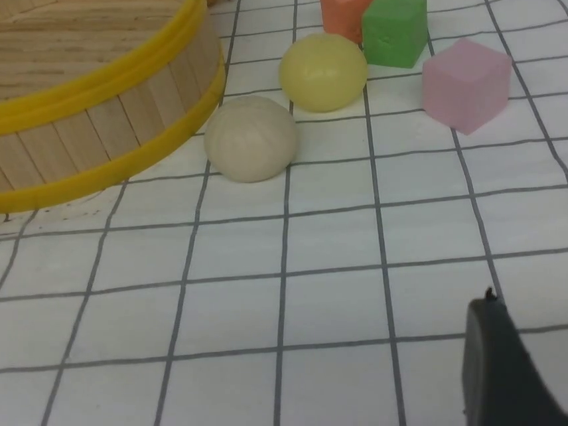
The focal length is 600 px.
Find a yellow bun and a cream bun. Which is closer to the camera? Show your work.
Yellow bun: pixel (324, 72), depth ~ 35.9 cm
Cream bun: pixel (251, 139), depth ~ 32.4 cm
Compare the depths: 32.4 < 35.9
Answer: cream bun
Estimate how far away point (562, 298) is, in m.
0.258
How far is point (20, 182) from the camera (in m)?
0.334
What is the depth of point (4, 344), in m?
0.282
